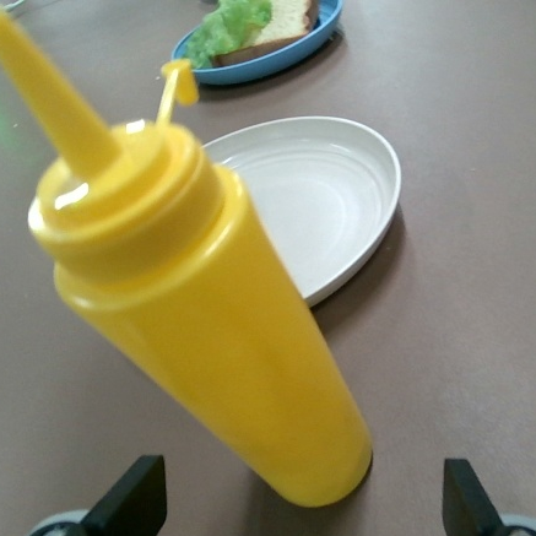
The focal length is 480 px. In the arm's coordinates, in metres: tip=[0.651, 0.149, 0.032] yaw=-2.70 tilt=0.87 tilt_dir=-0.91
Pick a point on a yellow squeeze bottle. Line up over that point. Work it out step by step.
Yellow squeeze bottle: at (153, 236)
Where the gripper would land: (309, 469)
Gap right in the image ≈ 0.001 m
Gap up in the image ≈ 0.005 m
Image right, in the arm's axes = (cos(yaw), sin(yaw)) = (cos(-2.70), sin(-2.70)) = (-0.904, -0.427)
Image up, in the arm's axes = (-sin(yaw), cos(yaw)) = (0.427, -0.904)
Move = gap right * image right + gap up * image up = 0.001 * (-0.904, -0.427) + 0.005 * (0.427, -0.904) = (0.001, -0.005) m
Target = tip + move = (0.651, 0.149) + (0.001, -0.005) = (0.652, 0.144) m
Distance to move = sqrt(0.001^2 + (-0.005)^2) = 0.005 m
Lined up to begin with (within 0.02 m)? 0.005 < 0.02, so yes
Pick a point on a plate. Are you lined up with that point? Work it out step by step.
Plate: at (319, 174)
Where the gripper would land: (309, 469)
Gap right in the image ≈ -0.008 m (measured parallel to the ground, though from here the point appears right of the landing spot)
Gap up in the image ≈ 0.221 m
Image right, in the arm's axes = (cos(yaw), sin(yaw)) = (cos(-2.70), sin(-2.70)) = (-0.904, -0.427)
Image up, in the arm's axes = (-sin(yaw), cos(yaw)) = (0.427, -0.904)
Move = gap right * image right + gap up * image up = -0.008 * (-0.904, -0.427) + 0.221 * (0.427, -0.904) = (0.102, -0.196) m
Target = tip + move = (0.651, 0.149) + (0.102, -0.196) = (0.753, -0.047) m
Distance to move = sqrt(0.102^2 + (-0.196)^2) = 0.221 m
Lined up (within 0.02 m)? 0.221 >= 0.02, so no
